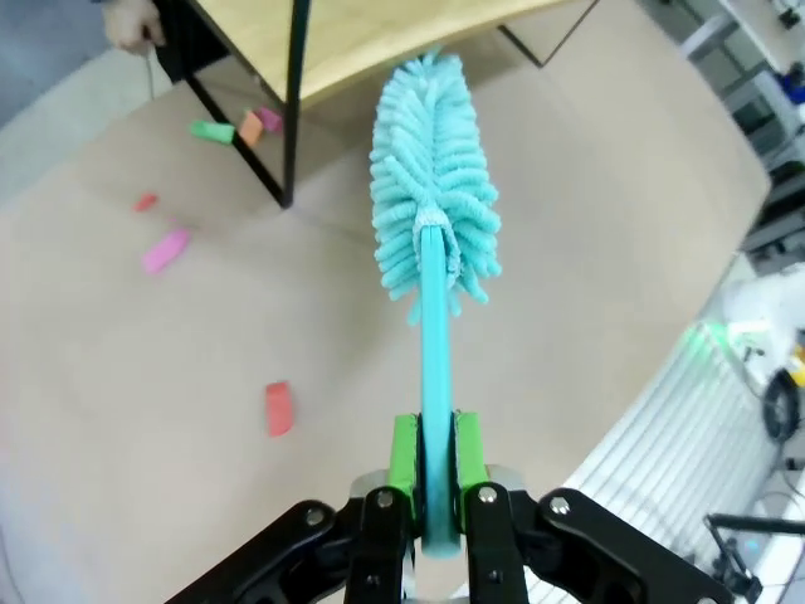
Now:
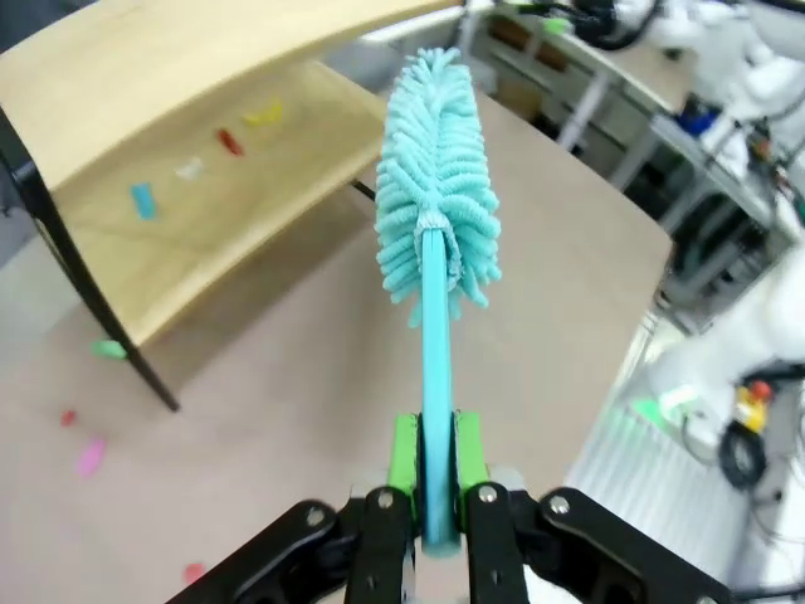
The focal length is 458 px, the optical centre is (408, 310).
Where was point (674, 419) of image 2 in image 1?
[738, 348]
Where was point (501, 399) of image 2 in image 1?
[617, 271]
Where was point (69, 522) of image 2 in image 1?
[126, 326]
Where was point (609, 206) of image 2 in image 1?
[722, 127]
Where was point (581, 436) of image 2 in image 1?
[679, 330]
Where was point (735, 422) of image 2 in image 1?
[784, 371]
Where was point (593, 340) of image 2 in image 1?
[699, 243]
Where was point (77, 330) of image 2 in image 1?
[173, 110]
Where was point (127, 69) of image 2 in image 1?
out of view
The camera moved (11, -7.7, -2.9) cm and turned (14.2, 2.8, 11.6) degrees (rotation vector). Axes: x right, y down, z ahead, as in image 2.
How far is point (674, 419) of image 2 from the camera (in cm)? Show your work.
In image 1: (738, 348)
Lens distortion: too large to triangulate
Depth by eye ≈ 74.0 cm
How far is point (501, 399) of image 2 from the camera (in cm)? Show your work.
In image 1: (617, 271)
Lens distortion: too large to triangulate
Depth by eye ≈ 55.4 cm
